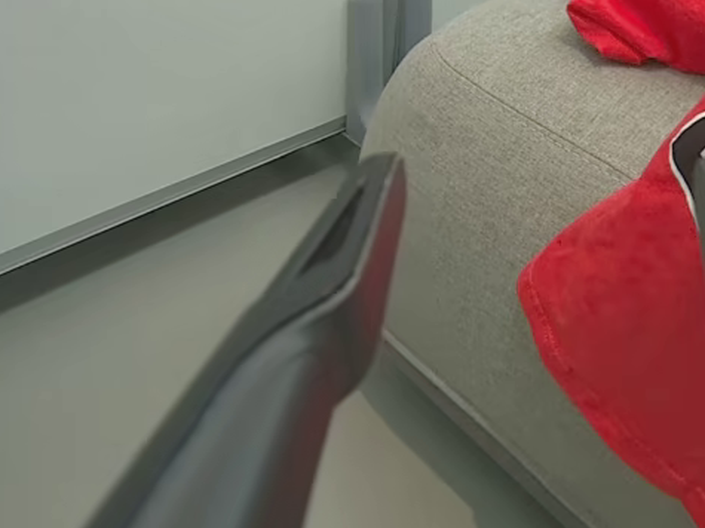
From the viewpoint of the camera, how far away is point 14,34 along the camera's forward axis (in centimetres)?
55.8

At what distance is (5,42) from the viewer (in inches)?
21.99

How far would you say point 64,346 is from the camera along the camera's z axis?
2.292 feet

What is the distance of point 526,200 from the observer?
0.395 meters

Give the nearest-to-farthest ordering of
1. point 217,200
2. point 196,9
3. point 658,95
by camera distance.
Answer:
point 658,95 < point 196,9 < point 217,200

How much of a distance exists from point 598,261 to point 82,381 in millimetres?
490

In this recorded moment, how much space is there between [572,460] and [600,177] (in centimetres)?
17.7

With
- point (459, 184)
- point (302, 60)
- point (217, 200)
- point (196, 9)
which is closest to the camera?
point (459, 184)

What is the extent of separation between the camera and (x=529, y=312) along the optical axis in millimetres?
372

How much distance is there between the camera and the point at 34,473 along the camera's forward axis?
2.026 feet

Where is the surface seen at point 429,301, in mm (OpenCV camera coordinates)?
(52, 25, 488)

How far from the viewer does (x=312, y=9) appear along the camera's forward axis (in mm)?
706

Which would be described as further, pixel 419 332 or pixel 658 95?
pixel 419 332

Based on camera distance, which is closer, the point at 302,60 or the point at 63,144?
the point at 63,144

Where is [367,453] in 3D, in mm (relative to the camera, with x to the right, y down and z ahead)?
(16, 150, 624)

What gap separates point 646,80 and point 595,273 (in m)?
0.139

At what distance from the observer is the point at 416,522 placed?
584 mm

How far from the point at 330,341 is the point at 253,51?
65.5cm

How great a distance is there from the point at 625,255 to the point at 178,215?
595 mm

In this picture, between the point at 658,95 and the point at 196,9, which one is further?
the point at 196,9

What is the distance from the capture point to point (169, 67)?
2.143 ft

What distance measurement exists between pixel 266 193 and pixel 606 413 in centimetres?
55.7

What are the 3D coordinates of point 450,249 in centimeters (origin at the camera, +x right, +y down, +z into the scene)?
(6.0, -0.8, 44.8)
